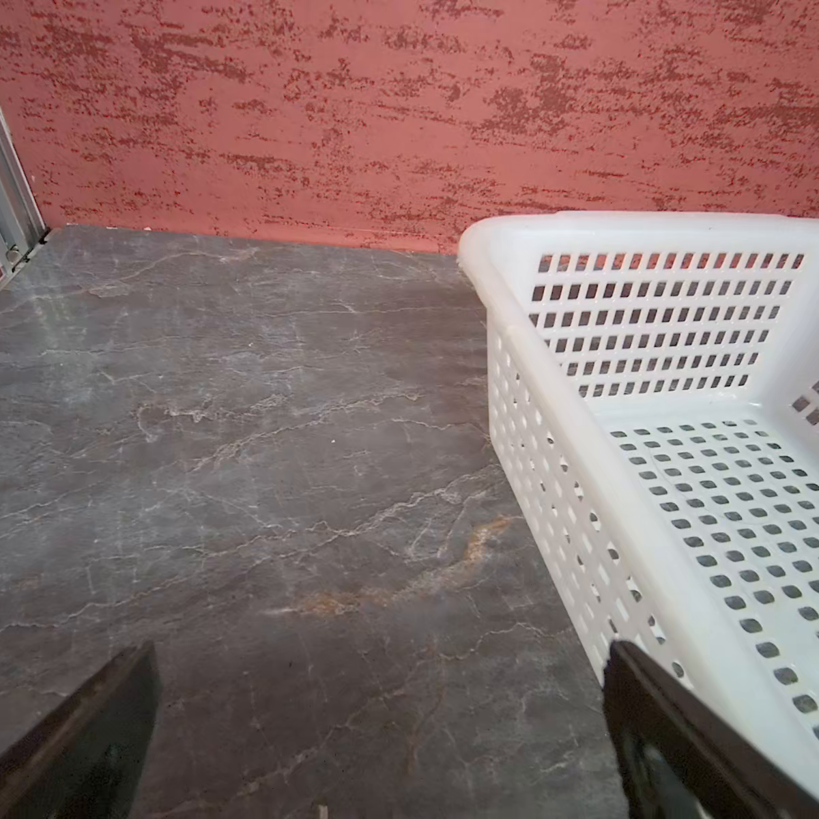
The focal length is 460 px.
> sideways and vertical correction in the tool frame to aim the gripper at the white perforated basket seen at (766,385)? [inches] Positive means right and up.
[9.6, -1.2]
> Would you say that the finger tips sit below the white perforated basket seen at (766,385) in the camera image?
yes
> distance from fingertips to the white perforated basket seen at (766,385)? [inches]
12.5
